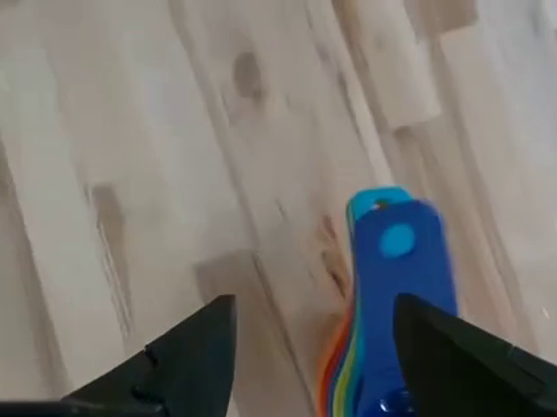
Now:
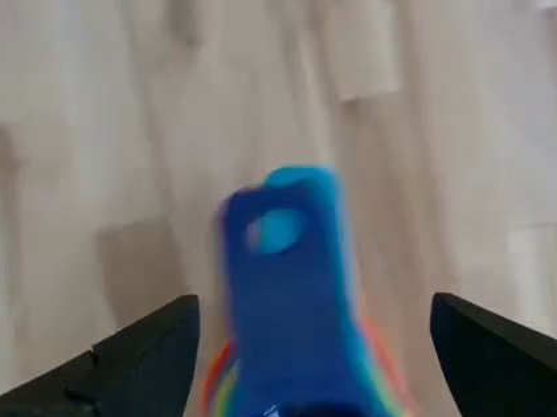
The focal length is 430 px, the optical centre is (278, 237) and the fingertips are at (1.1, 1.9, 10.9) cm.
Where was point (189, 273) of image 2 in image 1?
[277, 291]
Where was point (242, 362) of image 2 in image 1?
[364, 354]
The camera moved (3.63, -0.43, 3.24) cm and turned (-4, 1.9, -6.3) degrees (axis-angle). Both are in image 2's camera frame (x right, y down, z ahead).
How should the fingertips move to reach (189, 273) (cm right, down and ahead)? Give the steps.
Same point in image 1: (277, 291)
Lens distortion: small
Corrected for the turn = (277, 291) rotated by (4, -1.9, 6.3) degrees = (259, 260)
Shift in x = 259 − 189 = 70 px
Pixels from centre = 259 − 278 = -19 px
Depth = (focal length × move right − pixels from centre × move ahead) ÷ shift = (430 × 3.63 − (-19) × 3.24) ÷ 70 = (1560.9 − (-61.56)) ÷ 70 = 1622.46 ÷ 70 = 23.2 cm
Right of the camera = (x − centre x) × depth ÷ focal length = (189 − 278) × 23.2 ÷ 430 = -4.8 cm
Down from the camera = (y − centre y) × depth ÷ focal length = (273 − 237) × 23.2 ÷ 430 = 1.9 cm
From the fingertips = (right, down, depth) − fingertips = (-4.8, 1.9, 23.2) − (1.1, 1.9, 10.9) = (-5.9, 0.0, 12.3) cm
Is that point where the fingertips would close? no
